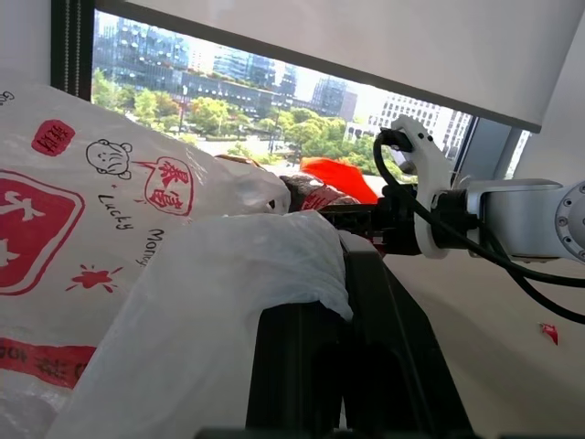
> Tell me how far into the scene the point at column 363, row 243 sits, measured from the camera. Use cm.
8.1
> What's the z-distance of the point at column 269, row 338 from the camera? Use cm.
6.2
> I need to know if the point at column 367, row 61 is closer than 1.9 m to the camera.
yes
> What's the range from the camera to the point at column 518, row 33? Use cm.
86.8
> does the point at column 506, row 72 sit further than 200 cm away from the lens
no
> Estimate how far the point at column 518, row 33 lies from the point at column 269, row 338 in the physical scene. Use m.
1.077
